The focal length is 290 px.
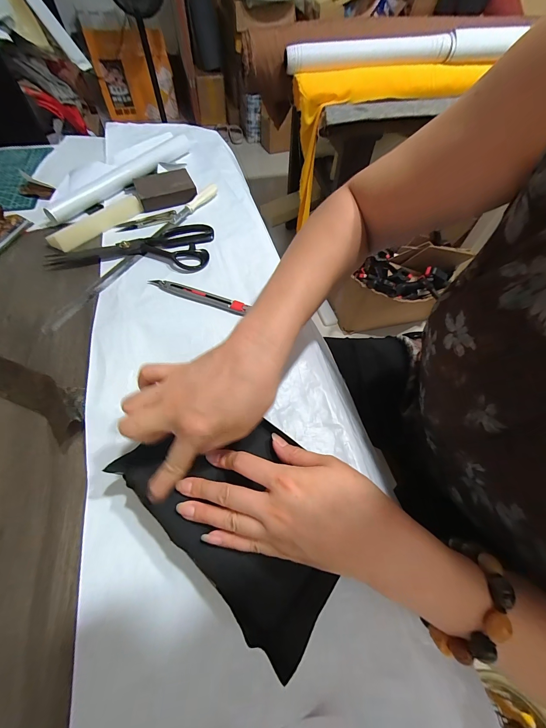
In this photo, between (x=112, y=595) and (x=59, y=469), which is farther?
(x=59, y=469)

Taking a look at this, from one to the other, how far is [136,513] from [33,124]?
1245 millimetres

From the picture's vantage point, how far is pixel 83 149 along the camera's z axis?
2.070ft

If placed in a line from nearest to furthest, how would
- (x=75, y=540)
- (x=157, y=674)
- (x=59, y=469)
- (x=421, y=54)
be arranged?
1. (x=157, y=674)
2. (x=75, y=540)
3. (x=59, y=469)
4. (x=421, y=54)

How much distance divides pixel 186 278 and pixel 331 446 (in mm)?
309

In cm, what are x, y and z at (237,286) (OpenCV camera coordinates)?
(-5.2, -11.2, 42.4)

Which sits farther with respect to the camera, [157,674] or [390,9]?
[390,9]

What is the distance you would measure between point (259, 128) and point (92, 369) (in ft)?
7.75

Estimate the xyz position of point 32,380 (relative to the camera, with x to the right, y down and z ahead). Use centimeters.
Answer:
(-27.8, 1.9, 33.8)

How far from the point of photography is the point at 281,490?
0.738 ft

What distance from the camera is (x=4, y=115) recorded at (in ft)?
2.83

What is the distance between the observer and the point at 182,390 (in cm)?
24.1

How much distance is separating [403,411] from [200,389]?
0.34 meters

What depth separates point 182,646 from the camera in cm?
23.2

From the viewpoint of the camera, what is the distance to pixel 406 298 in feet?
3.56

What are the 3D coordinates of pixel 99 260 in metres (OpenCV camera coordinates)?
(-0.264, -0.158, 0.447)

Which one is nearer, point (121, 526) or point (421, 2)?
point (121, 526)

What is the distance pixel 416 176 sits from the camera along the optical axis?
0.25 m

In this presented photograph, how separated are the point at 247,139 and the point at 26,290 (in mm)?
2274

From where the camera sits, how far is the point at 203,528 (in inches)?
9.75

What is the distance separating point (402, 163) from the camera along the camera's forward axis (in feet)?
0.86

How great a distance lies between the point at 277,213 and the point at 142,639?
4.902 feet

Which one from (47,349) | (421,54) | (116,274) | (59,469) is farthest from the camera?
(421,54)
